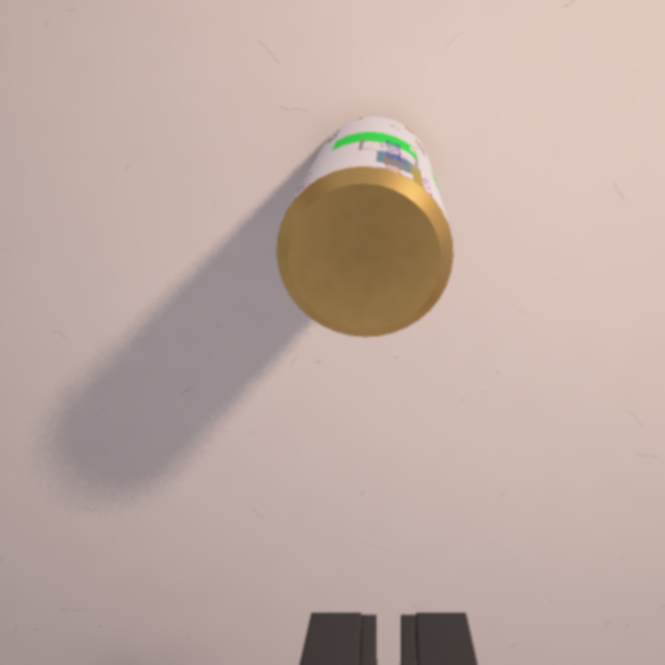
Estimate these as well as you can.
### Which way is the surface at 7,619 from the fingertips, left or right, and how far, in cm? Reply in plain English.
I need to move sideways to line up with the surface at 7,619, and the move is 24.0cm left.

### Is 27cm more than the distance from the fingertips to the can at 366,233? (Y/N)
Y

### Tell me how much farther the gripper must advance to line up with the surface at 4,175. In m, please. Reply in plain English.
Along the gripper's pointing direction, the surface at 4,175 lies ahead of the fingertips by 0.244m.

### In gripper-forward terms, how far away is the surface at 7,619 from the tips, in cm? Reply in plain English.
In the pointing direction, the distance still to close between the jaws and the surface at 7,619 is 23.5cm.

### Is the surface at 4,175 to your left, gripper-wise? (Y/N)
Y

